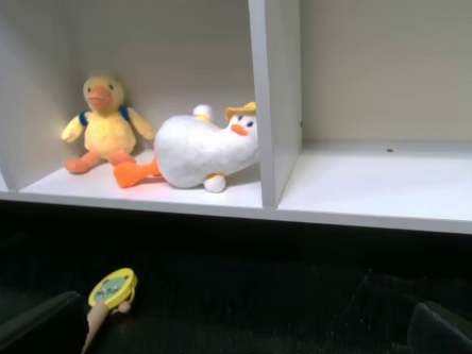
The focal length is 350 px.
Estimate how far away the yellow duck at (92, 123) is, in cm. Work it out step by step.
True size ≈ 10.2 cm
Endpoints: (62, 130), (138, 114)
Size in the image = √((138 - 62)² + (130 - 114)²) = 78 px
Distance = focal length × true size / size in the image = 350 × 10.2 / 78 = 45.8 cm
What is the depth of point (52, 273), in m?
0.407
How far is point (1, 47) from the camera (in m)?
0.384
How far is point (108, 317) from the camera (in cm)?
33.7
